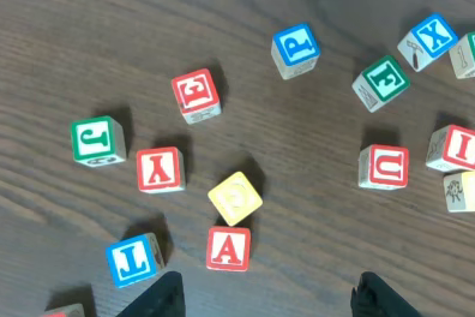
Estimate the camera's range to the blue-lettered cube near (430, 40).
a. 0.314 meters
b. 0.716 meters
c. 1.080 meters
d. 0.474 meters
a
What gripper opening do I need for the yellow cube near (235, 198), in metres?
0.030 meters
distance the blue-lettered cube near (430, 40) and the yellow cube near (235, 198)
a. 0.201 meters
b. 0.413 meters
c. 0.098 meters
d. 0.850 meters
a
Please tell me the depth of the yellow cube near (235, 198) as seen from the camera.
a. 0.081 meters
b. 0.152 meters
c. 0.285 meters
c
